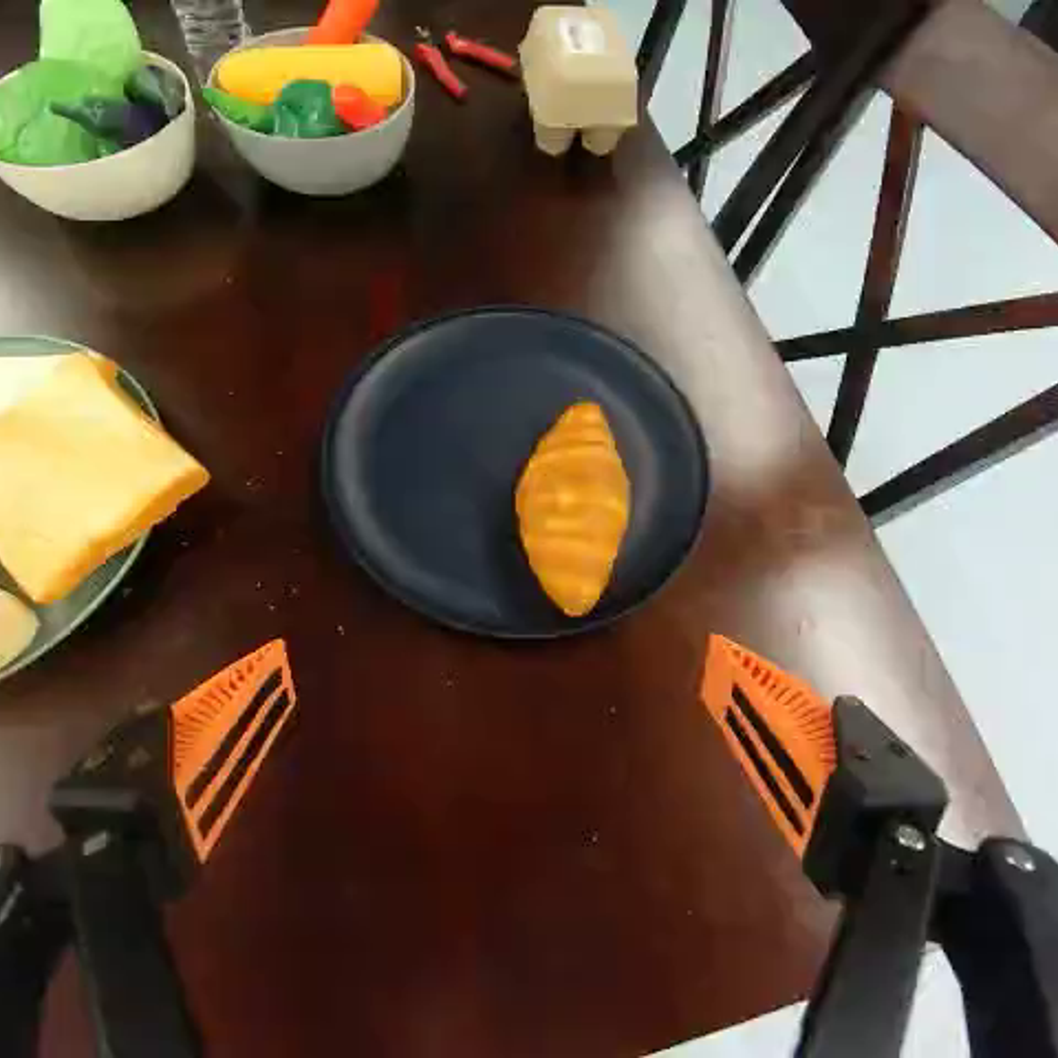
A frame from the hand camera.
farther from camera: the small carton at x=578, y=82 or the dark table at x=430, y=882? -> small carton
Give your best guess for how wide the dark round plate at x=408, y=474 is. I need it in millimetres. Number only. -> 256
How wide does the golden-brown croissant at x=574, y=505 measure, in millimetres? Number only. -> 68
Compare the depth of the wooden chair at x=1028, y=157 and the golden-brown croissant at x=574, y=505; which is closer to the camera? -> golden-brown croissant
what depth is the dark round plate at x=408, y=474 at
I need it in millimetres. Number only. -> 352
